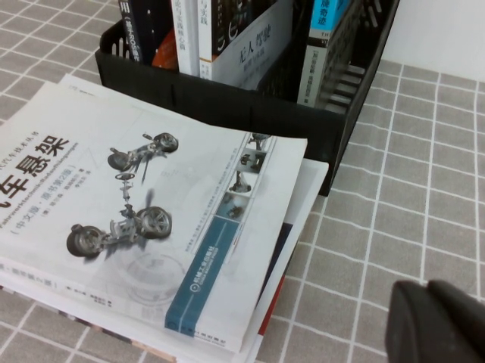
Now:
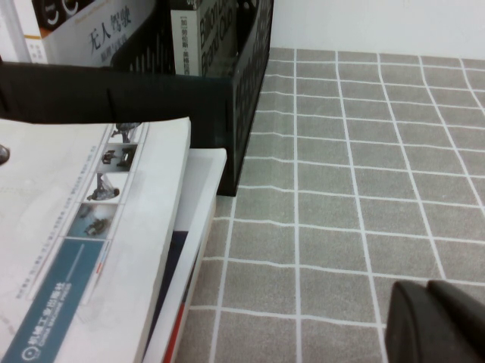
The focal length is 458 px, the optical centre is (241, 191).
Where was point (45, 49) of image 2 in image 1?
[211, 69]
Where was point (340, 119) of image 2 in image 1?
[428, 142]
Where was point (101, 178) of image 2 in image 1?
[239, 175]
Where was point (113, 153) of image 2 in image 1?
[248, 156]
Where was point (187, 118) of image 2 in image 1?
[305, 139]
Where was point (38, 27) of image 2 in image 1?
[211, 54]
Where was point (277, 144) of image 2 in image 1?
[369, 157]
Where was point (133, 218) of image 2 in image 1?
[259, 210]
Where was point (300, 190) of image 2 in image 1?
[380, 201]
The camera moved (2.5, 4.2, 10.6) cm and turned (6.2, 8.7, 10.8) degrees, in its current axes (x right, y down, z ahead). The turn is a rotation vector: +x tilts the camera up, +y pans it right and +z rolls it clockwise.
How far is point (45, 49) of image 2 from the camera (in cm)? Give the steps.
In image 1: (211, 69)
Lens distortion: small
Without the rotation = (211, 69) rotated by (-6.2, -8.7, -10.8) degrees = (124, 133)
Parallax in y = 133 - 49 = 84 px
Pixels from centre = 133 - 191 = -58 px
Depth = (focal length * move down - pixels from centre * move ahead) / parallax = (458 * 4.2 - (-58) * 10.6) / 84 = (1923.6 - (-614.8)) / 84 = 2538.4 / 84 = 30.2 cm
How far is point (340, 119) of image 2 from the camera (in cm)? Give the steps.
In image 1: (428, 142)
Lens distortion: small
Without the rotation = (428, 142) rotated by (-6.2, -8.7, -10.8) degrees = (343, 167)
Parallax in y = 167 - 119 = 48 px
Pixels from centre = 167 - 191 = -24 px
Depth = (focal length * move down - pixels from centre * move ahead) / parallax = (458 * 4.2 - (-24) * 10.6) / 48 = (1923.6 - (-254.4)) / 48 = 2178 / 48 = 45.4 cm
